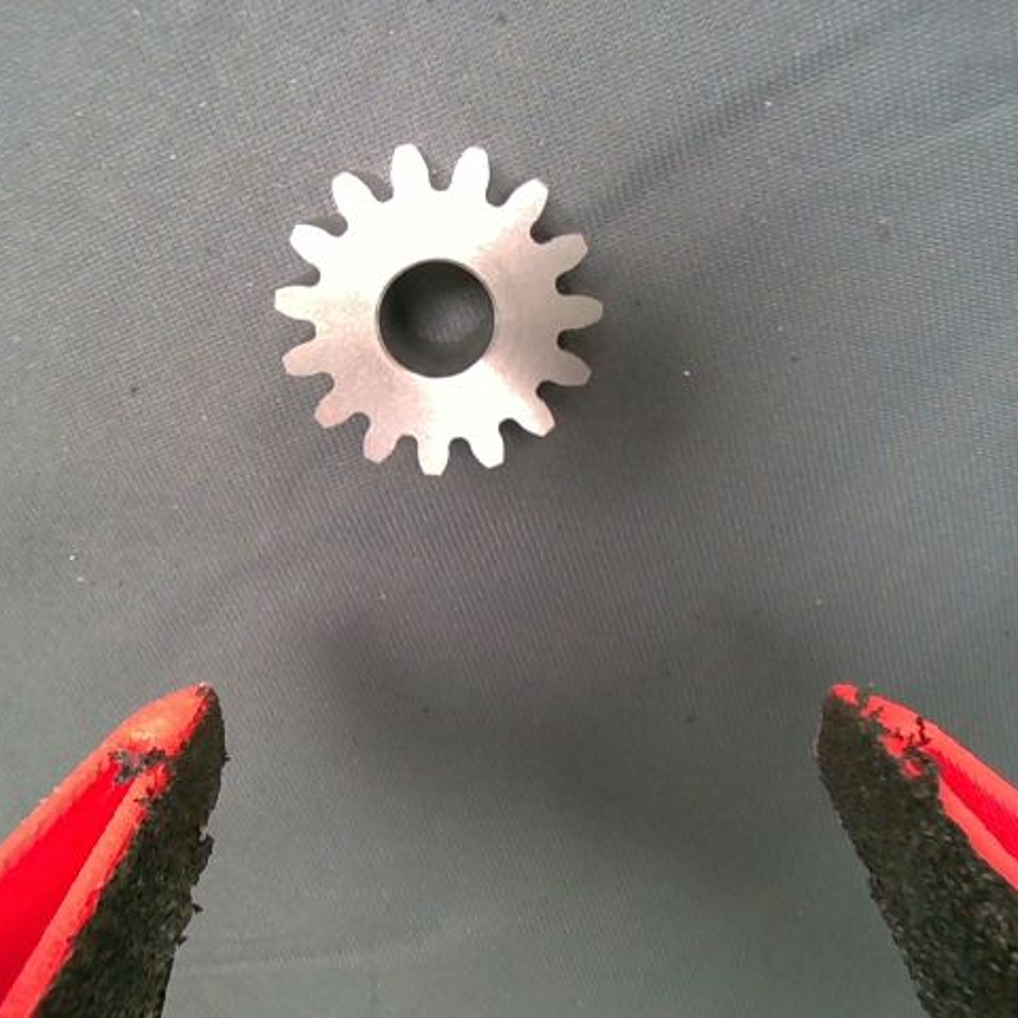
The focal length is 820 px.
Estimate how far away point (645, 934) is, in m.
0.177
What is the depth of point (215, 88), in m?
0.115
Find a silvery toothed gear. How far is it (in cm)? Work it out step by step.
Position in the image: (429, 223)
Edge pixels: (360, 413), (531, 181)
Size in the image = sqrt((531 - 360)^2 + (413 - 181)^2) = 288 px
Real size ≈ 4.2 cm
Depth = focal length * real size / size in the image = 820 * 4.2 / 288 = 12.0 cm
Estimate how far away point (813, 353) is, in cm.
12.8
